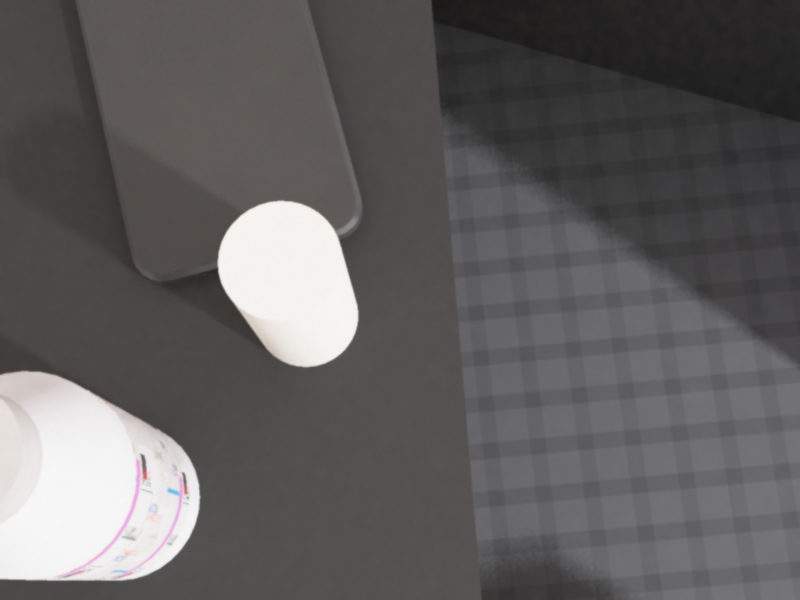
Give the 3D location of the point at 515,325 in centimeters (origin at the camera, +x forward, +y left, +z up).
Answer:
(59.2, -5.9, -1.3)

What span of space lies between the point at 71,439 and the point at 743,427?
1.314 feet

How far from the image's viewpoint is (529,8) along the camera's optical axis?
58.4 centimetres

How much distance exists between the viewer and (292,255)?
0.313 meters

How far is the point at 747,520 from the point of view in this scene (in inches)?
22.29

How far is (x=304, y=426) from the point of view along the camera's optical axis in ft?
1.213

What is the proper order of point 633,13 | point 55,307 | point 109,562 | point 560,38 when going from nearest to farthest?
point 109,562 < point 55,307 < point 633,13 < point 560,38

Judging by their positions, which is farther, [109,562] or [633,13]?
[633,13]

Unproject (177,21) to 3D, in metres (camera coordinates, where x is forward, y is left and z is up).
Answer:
(0.395, 0.076, 0.095)

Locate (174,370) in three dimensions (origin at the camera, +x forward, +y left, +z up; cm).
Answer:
(37.5, 7.3, -2.3)

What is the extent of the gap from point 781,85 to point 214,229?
33.2 centimetres

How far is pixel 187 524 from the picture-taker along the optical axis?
354mm

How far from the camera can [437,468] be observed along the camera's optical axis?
0.365 meters

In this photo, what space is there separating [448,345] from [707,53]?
0.904 feet

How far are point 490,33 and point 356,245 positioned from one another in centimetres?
27.8

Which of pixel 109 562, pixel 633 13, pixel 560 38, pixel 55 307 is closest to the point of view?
pixel 109 562

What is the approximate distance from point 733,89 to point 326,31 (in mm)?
279

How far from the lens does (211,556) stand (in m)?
0.361

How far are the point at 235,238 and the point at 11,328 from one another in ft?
0.356

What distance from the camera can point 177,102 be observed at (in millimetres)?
388

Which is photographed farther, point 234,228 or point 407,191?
point 407,191

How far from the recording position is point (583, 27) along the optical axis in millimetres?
586

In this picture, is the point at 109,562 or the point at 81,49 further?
the point at 81,49
